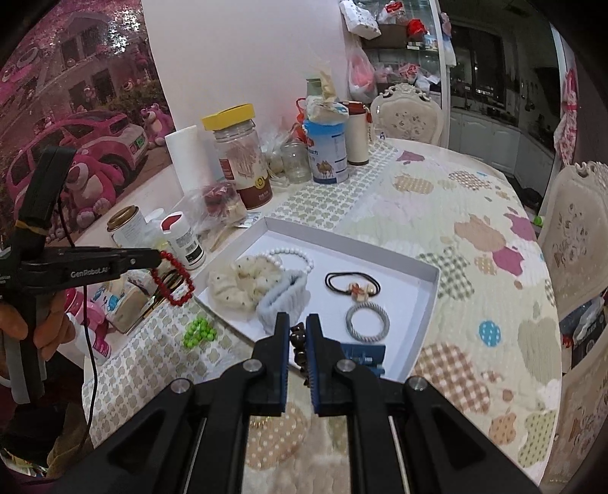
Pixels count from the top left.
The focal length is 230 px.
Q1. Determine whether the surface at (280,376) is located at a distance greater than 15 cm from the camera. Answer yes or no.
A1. no

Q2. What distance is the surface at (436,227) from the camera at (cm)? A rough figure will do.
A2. about 40 cm

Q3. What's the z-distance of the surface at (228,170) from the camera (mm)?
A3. about 500 mm

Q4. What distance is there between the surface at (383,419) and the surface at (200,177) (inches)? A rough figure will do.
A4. about 22 in

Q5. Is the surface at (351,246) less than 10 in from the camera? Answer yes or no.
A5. no

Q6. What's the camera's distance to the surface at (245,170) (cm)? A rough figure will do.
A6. about 50 cm

